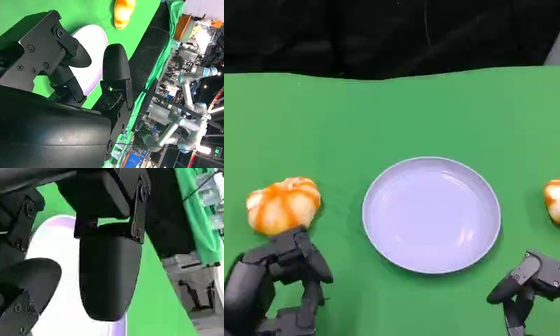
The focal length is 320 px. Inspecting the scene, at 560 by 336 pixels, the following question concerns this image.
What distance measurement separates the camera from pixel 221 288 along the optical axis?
44.14 inches

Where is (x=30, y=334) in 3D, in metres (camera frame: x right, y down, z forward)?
(-0.070, 0.071, 0.268)

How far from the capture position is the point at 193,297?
3471 millimetres

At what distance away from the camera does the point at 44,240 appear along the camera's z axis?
34.0 centimetres

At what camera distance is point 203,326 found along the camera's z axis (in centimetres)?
134.7

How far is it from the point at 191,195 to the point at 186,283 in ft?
8.554

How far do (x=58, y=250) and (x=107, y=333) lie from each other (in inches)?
5.09

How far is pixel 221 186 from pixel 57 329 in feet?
3.015

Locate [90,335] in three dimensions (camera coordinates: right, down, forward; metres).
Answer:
(-0.026, 0.102, 0.386)

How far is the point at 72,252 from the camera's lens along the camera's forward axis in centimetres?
39.3

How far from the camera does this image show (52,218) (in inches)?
13.07

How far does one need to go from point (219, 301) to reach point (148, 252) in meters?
0.685

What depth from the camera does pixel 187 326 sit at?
0.824 metres

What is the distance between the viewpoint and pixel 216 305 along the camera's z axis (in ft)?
4.169

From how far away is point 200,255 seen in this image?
1049 mm

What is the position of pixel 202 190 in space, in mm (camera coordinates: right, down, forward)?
(273, -185, 959)

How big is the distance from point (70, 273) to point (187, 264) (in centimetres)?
77.8

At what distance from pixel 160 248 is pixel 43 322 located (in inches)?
31.45
